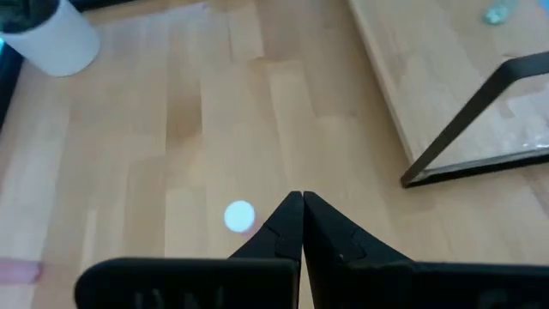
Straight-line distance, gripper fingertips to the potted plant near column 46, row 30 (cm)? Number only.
44.3
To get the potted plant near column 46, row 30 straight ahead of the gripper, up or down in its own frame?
up
